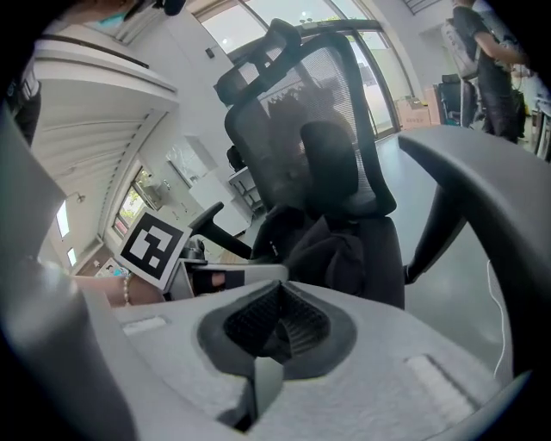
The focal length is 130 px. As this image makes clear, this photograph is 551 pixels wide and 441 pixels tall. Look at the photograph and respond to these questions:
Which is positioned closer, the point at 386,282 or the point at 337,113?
the point at 386,282

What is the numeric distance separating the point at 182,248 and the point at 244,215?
1.928 metres

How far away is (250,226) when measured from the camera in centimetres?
204.1

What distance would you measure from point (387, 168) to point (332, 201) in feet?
6.374

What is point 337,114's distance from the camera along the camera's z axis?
0.272m

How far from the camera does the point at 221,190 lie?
1727 mm

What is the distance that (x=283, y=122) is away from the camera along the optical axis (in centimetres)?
35.8

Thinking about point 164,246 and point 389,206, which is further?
point 389,206

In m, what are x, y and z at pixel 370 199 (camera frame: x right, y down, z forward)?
(0.277, -0.052, 0.342)

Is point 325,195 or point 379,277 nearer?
point 379,277

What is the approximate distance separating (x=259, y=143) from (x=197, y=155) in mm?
1673

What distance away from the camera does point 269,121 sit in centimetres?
37.7

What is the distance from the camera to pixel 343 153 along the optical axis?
30.5 centimetres

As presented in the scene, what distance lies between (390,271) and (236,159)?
6.007ft

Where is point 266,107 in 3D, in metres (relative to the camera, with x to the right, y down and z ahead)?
(-0.040, -0.365, 0.358)

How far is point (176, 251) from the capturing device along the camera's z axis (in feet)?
0.326

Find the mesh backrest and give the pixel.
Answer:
(298, 112)

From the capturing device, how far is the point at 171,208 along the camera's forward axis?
1.843 meters
